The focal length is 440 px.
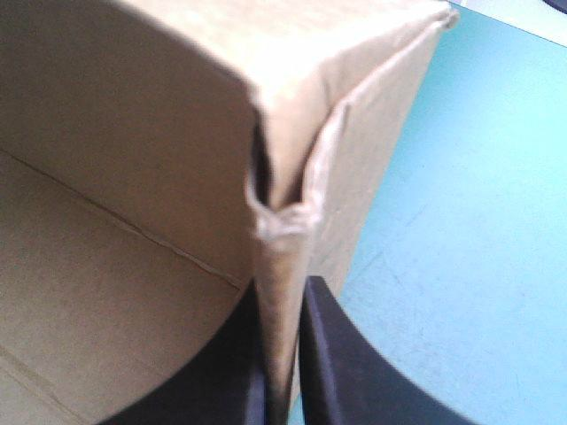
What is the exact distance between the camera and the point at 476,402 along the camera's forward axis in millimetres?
236

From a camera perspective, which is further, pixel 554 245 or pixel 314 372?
pixel 554 245

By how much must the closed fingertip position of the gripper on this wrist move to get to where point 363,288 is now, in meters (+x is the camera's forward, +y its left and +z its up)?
(0.154, -0.050, -0.028)

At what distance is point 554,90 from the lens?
1.358 ft

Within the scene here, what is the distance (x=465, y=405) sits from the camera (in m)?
0.235

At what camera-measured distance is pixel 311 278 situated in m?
0.116

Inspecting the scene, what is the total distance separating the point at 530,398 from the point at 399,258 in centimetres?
10.2

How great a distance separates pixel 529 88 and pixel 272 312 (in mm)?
411

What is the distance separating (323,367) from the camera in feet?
0.249

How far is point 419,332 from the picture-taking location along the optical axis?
0.259m

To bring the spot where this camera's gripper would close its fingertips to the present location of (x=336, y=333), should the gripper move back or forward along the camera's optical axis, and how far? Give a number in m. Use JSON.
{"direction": "back", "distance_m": 0.034}

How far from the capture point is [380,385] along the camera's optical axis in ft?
0.231

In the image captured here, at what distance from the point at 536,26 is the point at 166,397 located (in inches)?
21.84

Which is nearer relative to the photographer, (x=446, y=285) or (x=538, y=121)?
(x=446, y=285)

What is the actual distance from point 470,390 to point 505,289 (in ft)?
0.237

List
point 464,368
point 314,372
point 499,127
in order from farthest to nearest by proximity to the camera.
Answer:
point 499,127, point 464,368, point 314,372

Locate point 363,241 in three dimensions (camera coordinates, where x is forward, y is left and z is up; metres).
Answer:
(0.297, -0.055, -0.034)

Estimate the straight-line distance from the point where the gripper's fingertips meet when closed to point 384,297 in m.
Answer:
0.166

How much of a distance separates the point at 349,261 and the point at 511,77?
0.904 ft

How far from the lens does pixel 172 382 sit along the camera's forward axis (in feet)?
0.231

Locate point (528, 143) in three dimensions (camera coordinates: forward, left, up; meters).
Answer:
(0.367, -0.204, 0.040)

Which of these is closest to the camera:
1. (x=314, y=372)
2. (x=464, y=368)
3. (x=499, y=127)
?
(x=314, y=372)

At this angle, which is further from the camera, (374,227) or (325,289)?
(374,227)

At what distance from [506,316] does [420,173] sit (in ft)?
0.386

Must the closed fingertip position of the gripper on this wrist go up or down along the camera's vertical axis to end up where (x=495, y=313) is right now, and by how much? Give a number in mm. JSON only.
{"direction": "down", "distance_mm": 42}

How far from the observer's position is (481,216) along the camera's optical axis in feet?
1.035

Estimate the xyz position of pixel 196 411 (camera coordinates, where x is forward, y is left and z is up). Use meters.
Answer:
(0.061, 0.012, -0.031)
